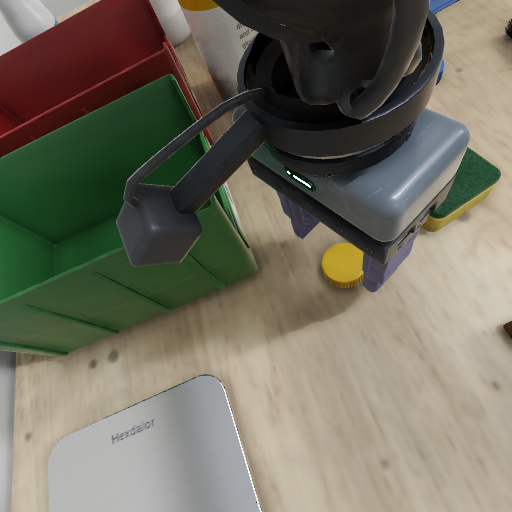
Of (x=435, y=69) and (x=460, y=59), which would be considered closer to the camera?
(x=435, y=69)

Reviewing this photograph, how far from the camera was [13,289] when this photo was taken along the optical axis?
31.7 centimetres

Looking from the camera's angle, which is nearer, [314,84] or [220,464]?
[314,84]

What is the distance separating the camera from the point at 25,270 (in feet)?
1.115

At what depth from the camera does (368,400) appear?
0.816 feet

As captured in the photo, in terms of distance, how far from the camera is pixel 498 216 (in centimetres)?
27.8

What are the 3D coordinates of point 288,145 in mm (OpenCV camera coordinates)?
(11, -38, 111)

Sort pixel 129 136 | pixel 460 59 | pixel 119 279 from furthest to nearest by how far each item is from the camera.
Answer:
pixel 460 59, pixel 129 136, pixel 119 279

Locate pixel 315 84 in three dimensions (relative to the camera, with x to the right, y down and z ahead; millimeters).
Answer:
(16, -47, 89)

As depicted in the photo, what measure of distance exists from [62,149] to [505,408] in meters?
0.413

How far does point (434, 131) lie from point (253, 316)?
0.712ft

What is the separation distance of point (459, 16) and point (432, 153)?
39.9 cm

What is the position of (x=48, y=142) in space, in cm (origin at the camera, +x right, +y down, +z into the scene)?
(-18.5, -10.1, 28.8)

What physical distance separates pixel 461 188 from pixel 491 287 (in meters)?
0.083

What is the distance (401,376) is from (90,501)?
0.262 metres

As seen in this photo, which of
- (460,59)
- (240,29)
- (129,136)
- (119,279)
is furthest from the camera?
(460,59)

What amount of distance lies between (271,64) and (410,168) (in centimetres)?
6.6

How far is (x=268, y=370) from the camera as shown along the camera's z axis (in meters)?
0.277

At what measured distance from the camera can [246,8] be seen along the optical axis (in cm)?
7.1

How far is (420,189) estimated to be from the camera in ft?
0.385

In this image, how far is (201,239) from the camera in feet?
0.755

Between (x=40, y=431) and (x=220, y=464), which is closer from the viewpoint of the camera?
(x=220, y=464)

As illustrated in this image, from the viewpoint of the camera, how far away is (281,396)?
266 millimetres
